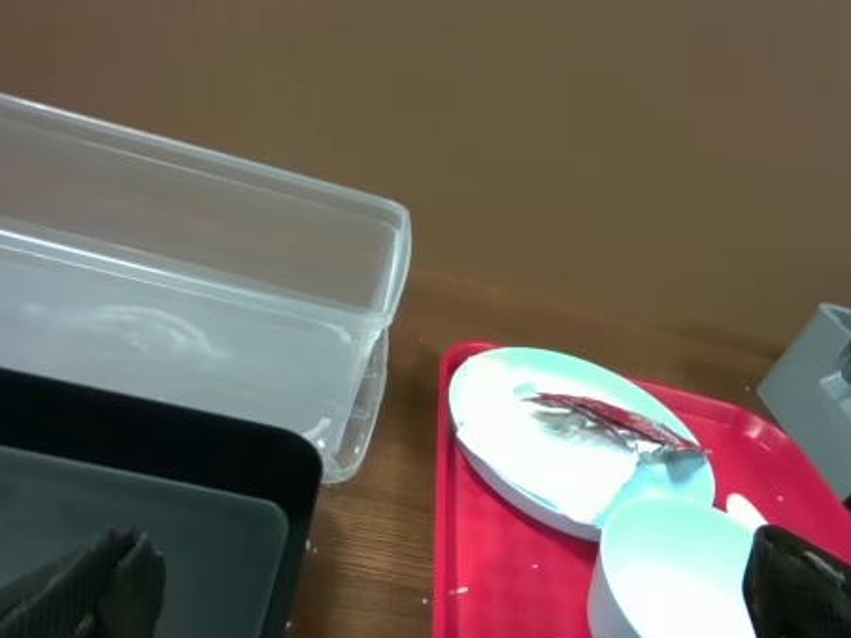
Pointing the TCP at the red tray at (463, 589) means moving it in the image down.
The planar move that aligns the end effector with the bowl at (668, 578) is 4.6in right and 7.4in down.
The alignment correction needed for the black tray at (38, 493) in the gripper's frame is 7.4in left and 4.3in down.
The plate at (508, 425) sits 12.2in from the gripper's fingertips.
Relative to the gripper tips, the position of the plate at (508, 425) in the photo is higher.
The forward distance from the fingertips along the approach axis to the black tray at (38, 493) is 5.7in.
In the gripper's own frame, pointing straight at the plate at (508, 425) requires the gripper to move down.
